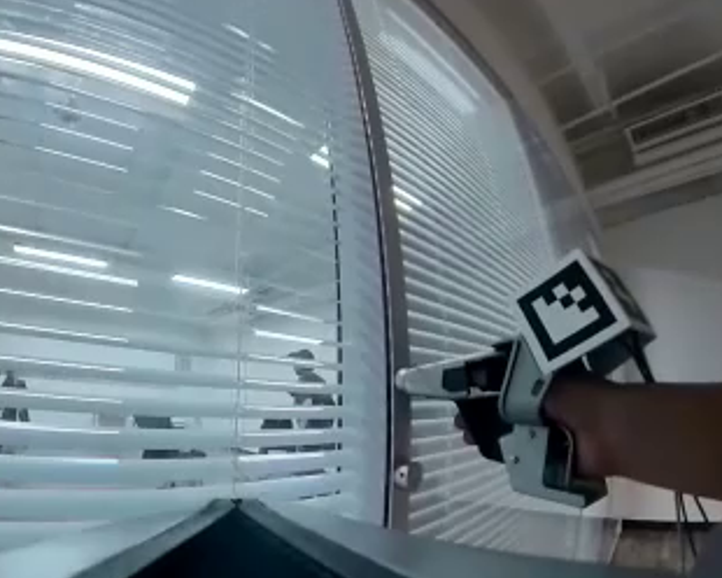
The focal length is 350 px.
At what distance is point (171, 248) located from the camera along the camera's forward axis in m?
0.23

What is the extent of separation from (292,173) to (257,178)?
0.151ft

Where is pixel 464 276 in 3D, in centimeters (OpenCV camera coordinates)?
(16.3, -2.1, 58.2)

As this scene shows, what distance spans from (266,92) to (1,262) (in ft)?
1.01

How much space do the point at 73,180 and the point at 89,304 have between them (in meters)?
0.09

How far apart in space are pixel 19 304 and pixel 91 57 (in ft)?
0.72

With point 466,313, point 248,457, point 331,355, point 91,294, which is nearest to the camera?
point 91,294

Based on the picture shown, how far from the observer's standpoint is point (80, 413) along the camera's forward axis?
158 millimetres

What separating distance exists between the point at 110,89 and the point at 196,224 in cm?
13.7

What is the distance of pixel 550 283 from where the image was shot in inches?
9.69

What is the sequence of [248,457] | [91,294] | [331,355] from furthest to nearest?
[331,355] → [248,457] → [91,294]

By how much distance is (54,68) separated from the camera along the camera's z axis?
185 millimetres

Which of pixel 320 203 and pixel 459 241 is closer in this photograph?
pixel 320 203

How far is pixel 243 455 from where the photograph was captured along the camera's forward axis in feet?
0.78

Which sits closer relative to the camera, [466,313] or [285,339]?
[285,339]

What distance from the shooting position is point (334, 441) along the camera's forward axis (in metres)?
0.31

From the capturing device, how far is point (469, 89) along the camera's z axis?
962 mm

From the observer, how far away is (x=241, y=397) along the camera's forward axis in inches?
9.83

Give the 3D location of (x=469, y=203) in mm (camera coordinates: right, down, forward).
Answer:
(201, -155, 678)

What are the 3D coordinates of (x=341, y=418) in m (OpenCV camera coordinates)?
(-0.014, 0.121, 0.321)

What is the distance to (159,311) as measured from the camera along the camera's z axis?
215 mm

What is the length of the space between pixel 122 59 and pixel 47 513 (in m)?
0.36

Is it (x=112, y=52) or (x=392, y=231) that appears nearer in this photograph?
(x=112, y=52)
